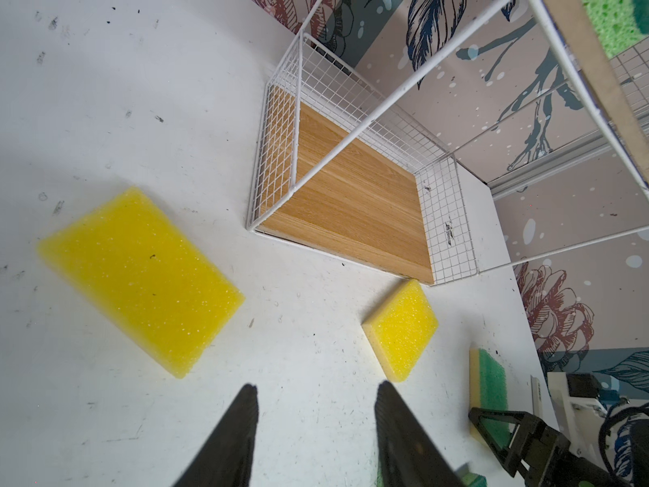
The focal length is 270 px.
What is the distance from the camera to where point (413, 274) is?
1.293ft

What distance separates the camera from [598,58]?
12.7 cm

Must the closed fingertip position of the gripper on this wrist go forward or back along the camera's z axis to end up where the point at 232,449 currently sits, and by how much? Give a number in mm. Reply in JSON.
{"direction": "back", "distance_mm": 28}

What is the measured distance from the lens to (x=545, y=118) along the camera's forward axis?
63.5 centimetres

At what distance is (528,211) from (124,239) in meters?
0.902

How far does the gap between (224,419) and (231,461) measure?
0.011 metres

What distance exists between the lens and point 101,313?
17.9 centimetres

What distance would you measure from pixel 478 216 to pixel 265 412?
63.6 centimetres

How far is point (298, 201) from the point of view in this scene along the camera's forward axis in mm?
302

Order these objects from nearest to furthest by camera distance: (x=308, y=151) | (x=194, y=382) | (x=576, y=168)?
(x=194, y=382), (x=308, y=151), (x=576, y=168)

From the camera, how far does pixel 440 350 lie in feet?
1.325

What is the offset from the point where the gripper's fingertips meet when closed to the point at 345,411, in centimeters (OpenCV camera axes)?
(2.4, 10.6, 17.9)

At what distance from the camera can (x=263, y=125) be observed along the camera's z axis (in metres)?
0.321

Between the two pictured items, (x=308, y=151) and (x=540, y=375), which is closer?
(x=308, y=151)

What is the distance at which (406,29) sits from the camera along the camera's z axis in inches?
18.49

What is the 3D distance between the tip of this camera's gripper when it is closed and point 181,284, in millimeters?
143

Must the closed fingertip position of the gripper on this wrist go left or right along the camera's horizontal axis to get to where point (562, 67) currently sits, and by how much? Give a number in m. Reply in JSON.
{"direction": "right", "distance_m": 0.115}

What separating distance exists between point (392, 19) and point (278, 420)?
56.1cm

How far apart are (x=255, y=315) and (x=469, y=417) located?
344mm

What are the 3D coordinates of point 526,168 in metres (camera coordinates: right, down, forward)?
(0.553, -0.194, 0.766)

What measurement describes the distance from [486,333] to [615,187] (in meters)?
0.461

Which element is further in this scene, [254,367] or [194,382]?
[254,367]

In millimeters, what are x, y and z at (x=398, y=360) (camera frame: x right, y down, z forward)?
(84, 123, 316)

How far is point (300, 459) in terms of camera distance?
0.233 m

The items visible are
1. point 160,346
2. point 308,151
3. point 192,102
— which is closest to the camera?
point 160,346

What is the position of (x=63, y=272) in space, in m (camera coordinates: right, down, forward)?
(-0.156, 0.016, 0.159)

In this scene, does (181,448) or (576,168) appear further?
(576,168)
